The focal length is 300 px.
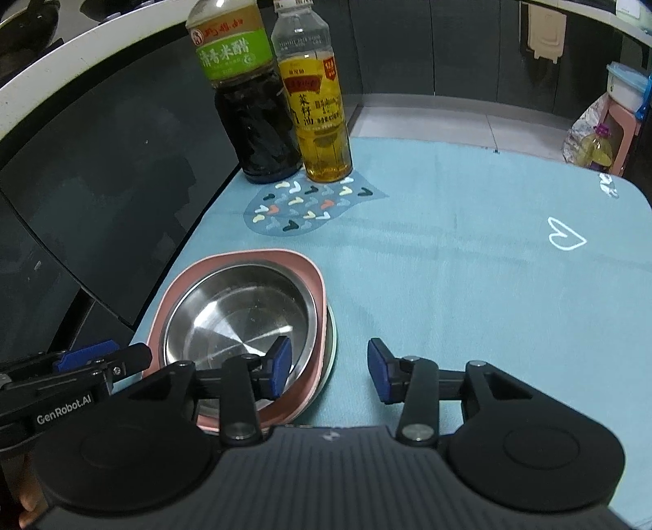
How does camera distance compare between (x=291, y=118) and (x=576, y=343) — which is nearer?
(x=576, y=343)

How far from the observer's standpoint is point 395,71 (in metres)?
1.300

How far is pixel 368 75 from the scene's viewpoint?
1360 mm

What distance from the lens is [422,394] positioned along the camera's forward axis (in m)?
0.073

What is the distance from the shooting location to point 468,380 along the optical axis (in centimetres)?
8.1

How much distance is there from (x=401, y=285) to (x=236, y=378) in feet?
0.583

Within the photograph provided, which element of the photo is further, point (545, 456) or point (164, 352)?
point (164, 352)

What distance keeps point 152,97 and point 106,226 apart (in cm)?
19.8

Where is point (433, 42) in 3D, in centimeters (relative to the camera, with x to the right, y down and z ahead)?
(51.1, -111.1, 110.1)

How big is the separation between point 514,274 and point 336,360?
16.4cm

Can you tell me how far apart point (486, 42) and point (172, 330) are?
1.641m

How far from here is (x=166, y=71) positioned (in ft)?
1.116

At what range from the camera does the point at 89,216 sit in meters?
0.284

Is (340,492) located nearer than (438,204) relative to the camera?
Yes

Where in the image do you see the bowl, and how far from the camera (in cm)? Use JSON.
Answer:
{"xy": [241, 322], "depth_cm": 18.7}

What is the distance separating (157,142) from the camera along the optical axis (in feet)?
1.217

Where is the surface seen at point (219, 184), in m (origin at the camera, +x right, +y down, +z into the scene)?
(-0.208, -0.165, 0.537)

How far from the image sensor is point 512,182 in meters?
0.287
